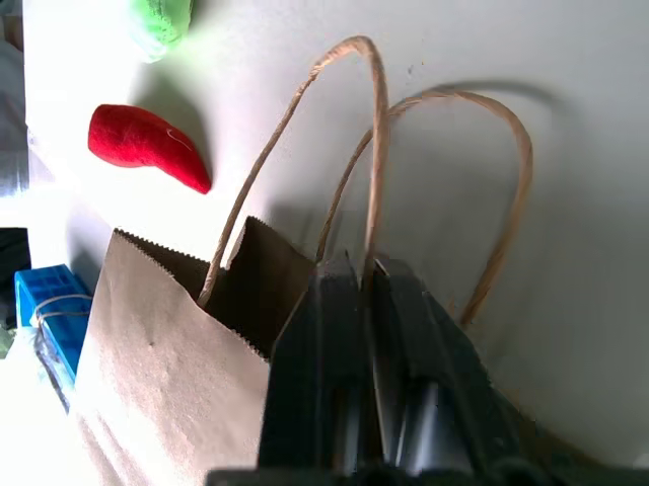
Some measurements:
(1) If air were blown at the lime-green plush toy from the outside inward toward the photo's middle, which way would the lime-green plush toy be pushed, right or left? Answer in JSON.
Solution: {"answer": "right"}
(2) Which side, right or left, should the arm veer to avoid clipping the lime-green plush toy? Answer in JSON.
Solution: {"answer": "right"}
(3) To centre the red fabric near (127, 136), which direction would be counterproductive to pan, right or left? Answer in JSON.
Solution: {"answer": "right"}
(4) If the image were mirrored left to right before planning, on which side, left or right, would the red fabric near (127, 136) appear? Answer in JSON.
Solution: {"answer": "right"}
